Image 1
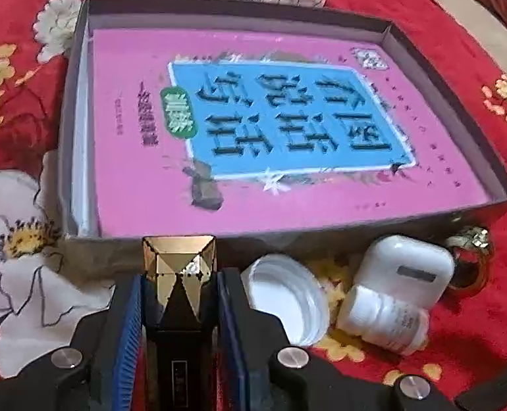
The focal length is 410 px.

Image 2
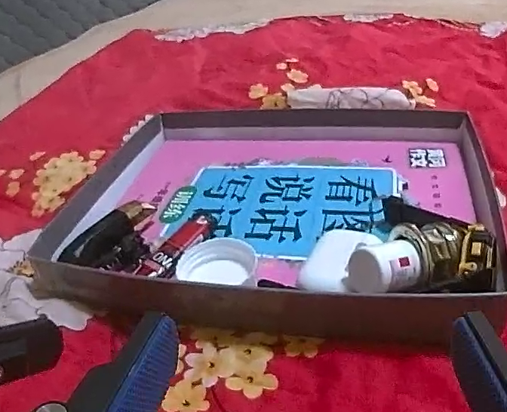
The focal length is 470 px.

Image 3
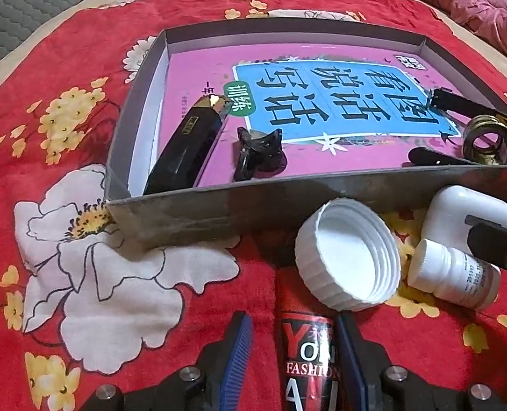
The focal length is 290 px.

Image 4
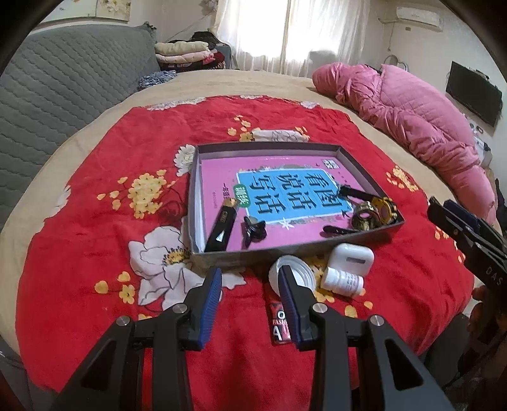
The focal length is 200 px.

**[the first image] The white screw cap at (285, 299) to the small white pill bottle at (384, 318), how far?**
2.1 inches.

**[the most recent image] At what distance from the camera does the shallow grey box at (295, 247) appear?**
7.8 inches.

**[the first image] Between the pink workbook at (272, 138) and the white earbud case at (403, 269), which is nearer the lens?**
The white earbud case.

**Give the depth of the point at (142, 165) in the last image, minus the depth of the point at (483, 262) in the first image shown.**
3.4 inches.

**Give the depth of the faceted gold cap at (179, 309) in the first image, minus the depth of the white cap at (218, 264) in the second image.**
-7.5 inches.

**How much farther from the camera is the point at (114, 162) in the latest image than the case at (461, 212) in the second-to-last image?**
7.4 inches.

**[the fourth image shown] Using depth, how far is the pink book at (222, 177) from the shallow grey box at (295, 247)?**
6.8 inches.

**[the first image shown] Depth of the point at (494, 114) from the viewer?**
14.9 inches.

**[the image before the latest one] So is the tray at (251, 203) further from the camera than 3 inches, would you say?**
Yes.

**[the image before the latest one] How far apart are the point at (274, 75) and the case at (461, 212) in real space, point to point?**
6.8 inches.

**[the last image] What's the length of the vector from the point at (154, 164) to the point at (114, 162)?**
3.9 inches.

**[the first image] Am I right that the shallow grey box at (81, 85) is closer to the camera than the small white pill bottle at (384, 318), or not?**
No.

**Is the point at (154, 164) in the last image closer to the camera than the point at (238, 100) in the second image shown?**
Yes.

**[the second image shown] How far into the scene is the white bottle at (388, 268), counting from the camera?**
8.7 inches.

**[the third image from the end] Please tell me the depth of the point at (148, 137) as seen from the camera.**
17.5 inches.

